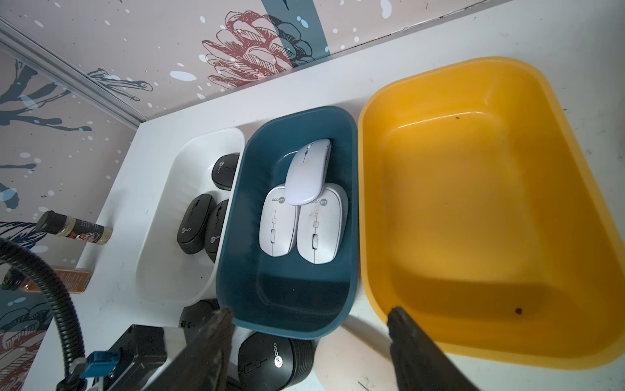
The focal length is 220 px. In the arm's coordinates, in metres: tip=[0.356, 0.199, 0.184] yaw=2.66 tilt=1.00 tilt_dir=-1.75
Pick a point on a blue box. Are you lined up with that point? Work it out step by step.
Blue box: pixel (236, 203)
Where the gripper would land if it went straight down: (378, 315)
Offset right in the picture ≈ -0.158 m
Offset up in the picture ≈ 0.123 m
Picture right, in the arm's axes = (cos(yaw), sin(yaw)) = (cos(2.66), sin(2.66)) = (-0.886, 0.463)
Picture up, in the arm's axes = (-sin(yaw), cos(yaw)) = (-0.463, -0.886)
Move = offset right × picture right + offset up × picture up = -0.158 × (-0.886, 0.463) + 0.123 × (-0.463, -0.886) = (0.083, -0.182) m
Goal = tip + move = (0.356, 0.199) + (0.083, -0.182) = (0.439, 0.017) m
Distance to move = √(0.083² + (-0.182)²) = 0.200 m
Lined up (within 0.02 m)? 0.200 ≥ 0.02, so no
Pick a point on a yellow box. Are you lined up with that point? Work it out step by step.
Yellow box: pixel (372, 169)
Where the gripper would land if it went straight down: (378, 315)
Offset right in the picture ≈ 0.018 m, after correcting for the viewing angle (in raw pixels, the point is left of the landing spot)
Offset up in the picture ≈ 0.147 m
Picture right, in the arm's axes = (cos(yaw), sin(yaw)) = (cos(2.66), sin(2.66)) = (-0.886, 0.463)
Picture up, in the arm's axes = (-sin(yaw), cos(yaw)) = (-0.463, -0.886)
Move = offset right × picture right + offset up × picture up = 0.018 × (-0.886, 0.463) + 0.147 × (-0.463, -0.886) = (-0.084, -0.122) m
Goal = tip + move = (0.356, 0.199) + (-0.084, -0.122) = (0.272, 0.077) m
Distance to move = √((-0.084)² + (-0.122)²) = 0.148 m
Lined up (within 0.02 m)? 0.148 ≥ 0.02, so no
